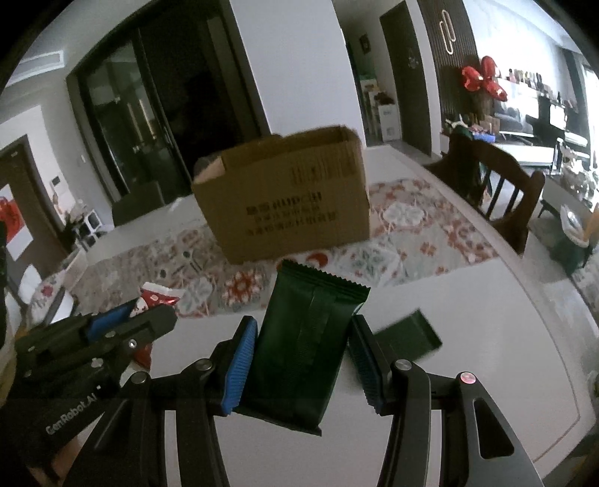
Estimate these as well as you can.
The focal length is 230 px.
Prompt: What is the Euclidean distance between the point at (202, 262) and the point at (253, 359)? I need it in mm. Number only.
Response: 346

Prompt: please estimate depth for the point at (253, 359)
I need it in mm. Number only.
Response: 101

Prompt: Could you work out the distance between the point at (126, 157) and the point at (466, 212)? I need it in mm. Number only.
Response: 2194

